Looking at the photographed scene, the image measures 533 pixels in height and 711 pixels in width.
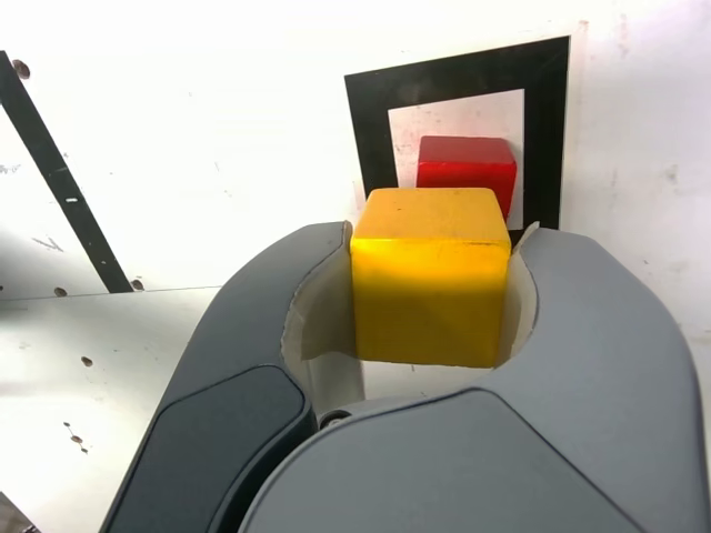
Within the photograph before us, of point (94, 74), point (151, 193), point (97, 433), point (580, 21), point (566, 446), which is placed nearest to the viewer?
point (566, 446)

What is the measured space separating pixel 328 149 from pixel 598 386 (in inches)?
7.21

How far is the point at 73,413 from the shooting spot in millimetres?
382

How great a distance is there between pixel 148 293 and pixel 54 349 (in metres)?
0.12

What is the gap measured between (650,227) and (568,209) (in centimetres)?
4.2

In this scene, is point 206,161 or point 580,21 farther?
point 206,161

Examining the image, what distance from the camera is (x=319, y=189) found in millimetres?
234

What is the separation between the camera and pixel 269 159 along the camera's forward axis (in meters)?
0.23

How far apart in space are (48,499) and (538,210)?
58.2cm

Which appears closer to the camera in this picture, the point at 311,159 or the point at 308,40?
the point at 308,40

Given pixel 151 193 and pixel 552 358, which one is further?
pixel 151 193

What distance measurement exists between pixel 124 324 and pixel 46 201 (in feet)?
0.32

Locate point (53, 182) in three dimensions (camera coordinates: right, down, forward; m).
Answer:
(-0.179, -0.051, 0.257)

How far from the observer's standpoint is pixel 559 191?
0.21m

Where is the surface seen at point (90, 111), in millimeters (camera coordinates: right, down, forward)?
(-140, -83, 230)

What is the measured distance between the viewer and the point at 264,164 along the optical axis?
0.23 metres

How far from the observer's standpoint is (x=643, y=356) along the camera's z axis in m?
0.07

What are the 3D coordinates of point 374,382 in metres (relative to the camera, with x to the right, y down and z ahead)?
(0.016, 0.081, 0.305)

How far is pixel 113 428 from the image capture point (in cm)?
38.4

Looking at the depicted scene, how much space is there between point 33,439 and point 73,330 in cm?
18.0

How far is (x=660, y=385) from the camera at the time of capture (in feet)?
0.20

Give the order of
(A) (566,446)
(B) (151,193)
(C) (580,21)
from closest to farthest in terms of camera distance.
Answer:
1. (A) (566,446)
2. (C) (580,21)
3. (B) (151,193)

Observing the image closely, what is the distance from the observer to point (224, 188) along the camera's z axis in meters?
0.24
